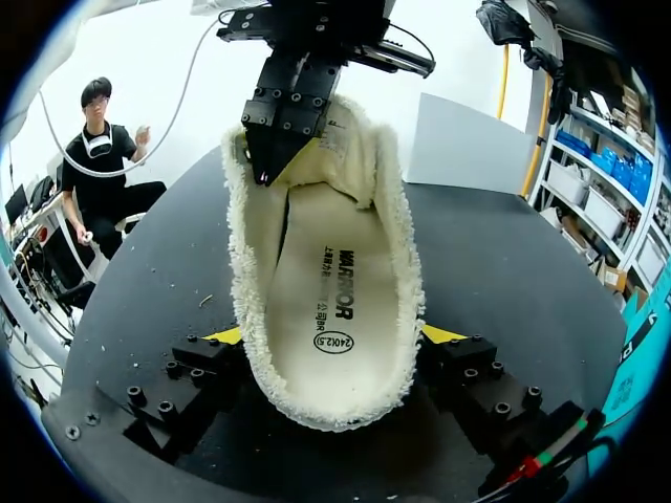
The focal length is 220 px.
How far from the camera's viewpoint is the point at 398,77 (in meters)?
1.015

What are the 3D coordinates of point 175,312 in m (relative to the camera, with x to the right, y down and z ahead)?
(-0.111, 0.044, 0.118)

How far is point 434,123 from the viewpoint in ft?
0.830

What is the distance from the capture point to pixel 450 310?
13.6cm

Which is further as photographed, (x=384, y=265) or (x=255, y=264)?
(x=384, y=265)

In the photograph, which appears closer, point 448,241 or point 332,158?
point 332,158

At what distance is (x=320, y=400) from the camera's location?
0.065 meters

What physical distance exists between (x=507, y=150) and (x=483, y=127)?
0.087 meters

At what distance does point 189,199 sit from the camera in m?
0.246

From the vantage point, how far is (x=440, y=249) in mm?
189

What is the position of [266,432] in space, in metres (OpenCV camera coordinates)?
(-0.034, 0.089, 0.075)

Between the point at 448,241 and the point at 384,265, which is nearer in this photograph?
the point at 384,265

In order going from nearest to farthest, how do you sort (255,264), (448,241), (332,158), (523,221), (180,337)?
(255,264) → (180,337) → (332,158) → (448,241) → (523,221)

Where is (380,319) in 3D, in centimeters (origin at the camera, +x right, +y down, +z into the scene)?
(2.0, 3.3, 9.8)

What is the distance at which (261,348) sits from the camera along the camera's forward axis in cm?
6.8

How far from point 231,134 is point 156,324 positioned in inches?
5.18

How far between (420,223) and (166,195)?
363 mm

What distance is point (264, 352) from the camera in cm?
6.7

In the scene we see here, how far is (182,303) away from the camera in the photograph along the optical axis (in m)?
0.124

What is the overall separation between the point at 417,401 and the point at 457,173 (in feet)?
1.111

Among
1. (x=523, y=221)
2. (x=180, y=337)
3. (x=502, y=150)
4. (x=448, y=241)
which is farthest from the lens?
(x=502, y=150)

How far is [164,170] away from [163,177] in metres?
0.060

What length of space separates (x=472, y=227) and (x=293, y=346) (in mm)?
234
